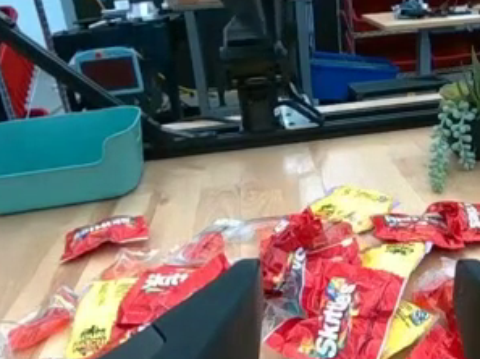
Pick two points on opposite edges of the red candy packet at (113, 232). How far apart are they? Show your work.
Real size: about 7.7 cm
Edge pixels: (64, 246), (145, 224)
Size in the image = sqrt((145 - 64)^2 + (246 - 224)^2) = 84 px
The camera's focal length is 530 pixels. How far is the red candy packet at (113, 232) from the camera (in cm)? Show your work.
Distance = focal length * real size / size in the image = 530 * 7.7 / 84 = 48.6 cm
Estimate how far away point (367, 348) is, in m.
0.32
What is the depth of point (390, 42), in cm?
296.8
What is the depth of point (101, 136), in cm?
67.3
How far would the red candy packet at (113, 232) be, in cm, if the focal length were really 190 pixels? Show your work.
Distance = focal length * real size / size in the image = 190 * 7.7 / 84 = 17.4 cm
